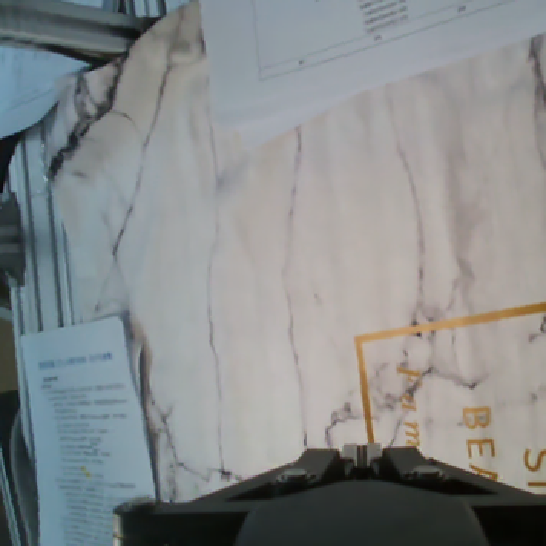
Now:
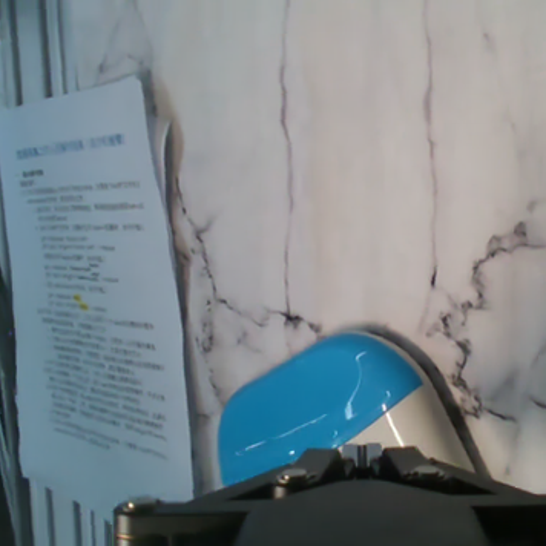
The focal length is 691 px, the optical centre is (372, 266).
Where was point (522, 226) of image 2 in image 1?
[347, 405]
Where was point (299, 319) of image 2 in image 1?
[230, 474]
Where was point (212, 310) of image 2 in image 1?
[174, 471]
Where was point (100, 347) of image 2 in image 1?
[100, 504]
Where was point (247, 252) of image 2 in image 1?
[195, 429]
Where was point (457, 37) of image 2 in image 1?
[301, 295]
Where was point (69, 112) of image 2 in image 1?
[75, 338]
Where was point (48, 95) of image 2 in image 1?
[61, 325]
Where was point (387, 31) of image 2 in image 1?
[264, 290]
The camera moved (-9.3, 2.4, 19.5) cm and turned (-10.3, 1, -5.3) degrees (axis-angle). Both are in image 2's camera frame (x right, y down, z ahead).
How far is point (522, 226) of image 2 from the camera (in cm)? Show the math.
Match in image 1: (347, 405)
Lens distortion: small
With the camera's turn undone = (347, 405) rotated by (10.3, -1, 5.3) degrees = (329, 276)
Parallax in x = 329 - 522 = -193 px
Pixels from centre = 329 - 372 = -43 px
Depth = (focal length * move right - pixels from centre * move ahead) / parallax = (691 * (-9.3) - (-43) * 19.5) / (-193) = (-6426.3 - (-838.5)) / (-193) = -5587.8 / (-193) = 29.0 cm
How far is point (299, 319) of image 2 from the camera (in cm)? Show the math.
Match in image 1: (230, 474)
Lens distortion: small
With the camera's turn undone = (230, 474) rotated by (10.3, -1, 5.3) degrees = (210, 331)
Parallax in x = 210 - 299 = -89 px
Pixels from centre = 210 - 372 = -162 px
Depth = (focal length * move right - pixels from centre * move ahead) / parallax = (691 * (-9.3) - (-162) * 19.5) / (-89) = (-6426.3 - (-3159)) / (-89) = -3267.3 / (-89) = 36.7 cm
